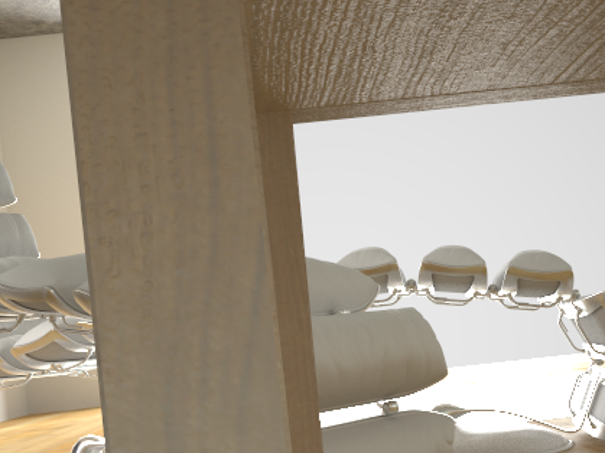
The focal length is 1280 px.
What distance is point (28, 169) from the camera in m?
8.39

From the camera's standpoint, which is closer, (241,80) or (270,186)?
(241,80)

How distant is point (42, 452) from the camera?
4205mm

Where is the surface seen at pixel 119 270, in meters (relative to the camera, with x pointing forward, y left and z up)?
(0.28, 0.04, -0.01)

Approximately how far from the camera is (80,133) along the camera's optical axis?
0.28 meters

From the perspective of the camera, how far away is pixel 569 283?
237cm

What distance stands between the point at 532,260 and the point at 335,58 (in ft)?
6.07

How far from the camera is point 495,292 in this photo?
2488 mm

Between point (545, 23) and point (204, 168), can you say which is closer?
point (204, 168)

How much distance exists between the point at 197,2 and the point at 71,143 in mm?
8276

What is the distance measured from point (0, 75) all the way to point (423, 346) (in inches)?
276

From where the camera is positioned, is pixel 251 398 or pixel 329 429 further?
pixel 329 429

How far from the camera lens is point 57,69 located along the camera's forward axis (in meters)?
8.45

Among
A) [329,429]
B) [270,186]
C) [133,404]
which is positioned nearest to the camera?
[133,404]

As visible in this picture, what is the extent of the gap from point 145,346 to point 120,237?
0.08 feet

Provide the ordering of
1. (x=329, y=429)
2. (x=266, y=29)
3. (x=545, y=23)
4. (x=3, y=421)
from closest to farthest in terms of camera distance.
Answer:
1. (x=266, y=29)
2. (x=545, y=23)
3. (x=329, y=429)
4. (x=3, y=421)

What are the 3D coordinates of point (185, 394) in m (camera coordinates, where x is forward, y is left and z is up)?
(0.28, 0.03, -0.04)

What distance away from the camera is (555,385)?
480 centimetres

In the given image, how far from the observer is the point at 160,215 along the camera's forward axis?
28cm

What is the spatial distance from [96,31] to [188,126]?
0.10ft

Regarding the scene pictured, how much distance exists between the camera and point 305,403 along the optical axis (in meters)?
0.69

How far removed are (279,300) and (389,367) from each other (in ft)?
3.69

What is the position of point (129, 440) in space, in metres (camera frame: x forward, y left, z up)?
(0.27, 0.04, -0.05)
